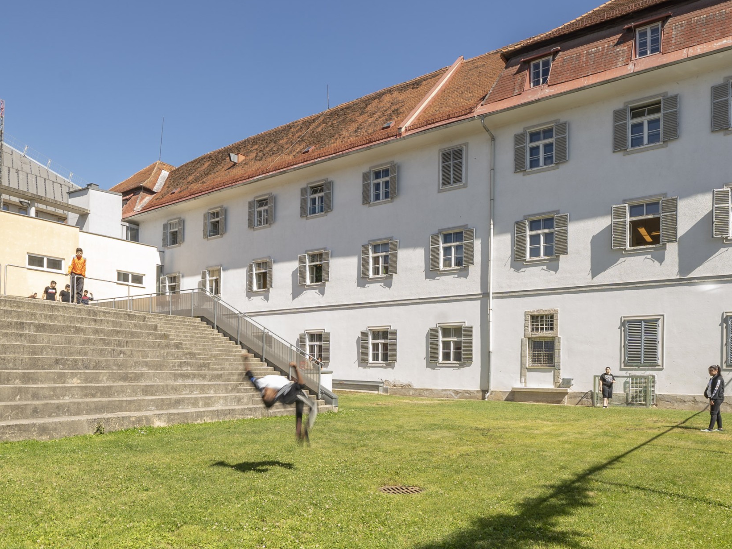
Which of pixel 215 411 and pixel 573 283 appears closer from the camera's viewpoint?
pixel 215 411

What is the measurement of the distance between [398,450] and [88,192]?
32.2m

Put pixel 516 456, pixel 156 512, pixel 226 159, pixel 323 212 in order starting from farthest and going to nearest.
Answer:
pixel 226 159 > pixel 323 212 > pixel 516 456 > pixel 156 512

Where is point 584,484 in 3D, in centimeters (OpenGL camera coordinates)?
(253, -249, -749)

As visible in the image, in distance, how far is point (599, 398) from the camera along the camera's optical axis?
21.1 m

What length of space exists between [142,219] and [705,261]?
29213 millimetres

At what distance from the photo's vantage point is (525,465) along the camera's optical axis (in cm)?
885

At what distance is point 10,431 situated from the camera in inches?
375

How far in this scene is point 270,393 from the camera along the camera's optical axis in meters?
7.95

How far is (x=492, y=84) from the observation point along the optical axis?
26.8m

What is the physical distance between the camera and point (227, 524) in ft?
17.7

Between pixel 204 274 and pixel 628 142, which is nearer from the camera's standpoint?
pixel 628 142

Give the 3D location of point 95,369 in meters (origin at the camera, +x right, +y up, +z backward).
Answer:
(-6.03, -2.11, -13.29)

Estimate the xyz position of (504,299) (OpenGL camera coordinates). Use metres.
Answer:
(5.02, -1.00, -23.83)

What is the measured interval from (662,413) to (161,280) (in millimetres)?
25929

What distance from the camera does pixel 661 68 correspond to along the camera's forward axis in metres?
21.3

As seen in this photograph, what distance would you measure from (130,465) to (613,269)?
59.3 feet

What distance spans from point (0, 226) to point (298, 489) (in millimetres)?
22025

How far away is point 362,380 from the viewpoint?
2673 centimetres

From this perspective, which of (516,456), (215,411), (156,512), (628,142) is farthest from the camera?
(628,142)

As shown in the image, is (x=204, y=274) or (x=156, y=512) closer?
(x=156, y=512)

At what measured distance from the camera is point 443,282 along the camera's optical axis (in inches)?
999

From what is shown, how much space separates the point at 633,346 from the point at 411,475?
612 inches
